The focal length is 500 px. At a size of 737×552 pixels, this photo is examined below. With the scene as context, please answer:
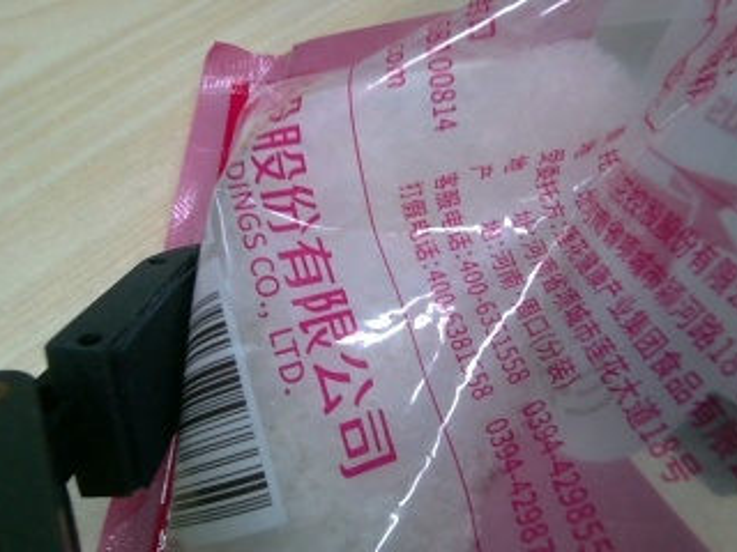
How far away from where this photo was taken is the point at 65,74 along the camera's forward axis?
0.145m

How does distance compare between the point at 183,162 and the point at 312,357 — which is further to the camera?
the point at 183,162

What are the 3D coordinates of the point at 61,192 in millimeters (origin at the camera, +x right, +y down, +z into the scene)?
(-77, -21, 125)

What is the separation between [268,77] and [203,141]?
0.093ft

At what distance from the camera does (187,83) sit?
147 mm

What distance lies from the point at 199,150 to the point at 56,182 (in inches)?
1.41

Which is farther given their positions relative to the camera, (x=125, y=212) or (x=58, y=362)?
(x=125, y=212)

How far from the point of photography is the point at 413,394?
0.203ft

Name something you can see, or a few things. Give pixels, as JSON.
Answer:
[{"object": "bag", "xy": [438, 286]}]

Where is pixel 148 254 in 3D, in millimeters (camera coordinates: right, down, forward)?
(-52, -5, 118)

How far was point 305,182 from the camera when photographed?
0.072 meters

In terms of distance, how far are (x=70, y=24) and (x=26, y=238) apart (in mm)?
80

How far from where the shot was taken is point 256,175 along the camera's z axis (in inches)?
2.84

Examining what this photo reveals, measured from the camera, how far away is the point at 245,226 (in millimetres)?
67

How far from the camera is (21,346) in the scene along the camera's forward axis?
0.106 metres

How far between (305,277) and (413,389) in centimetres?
2.0

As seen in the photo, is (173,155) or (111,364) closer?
(111,364)

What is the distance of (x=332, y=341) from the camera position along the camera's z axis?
0.062 metres
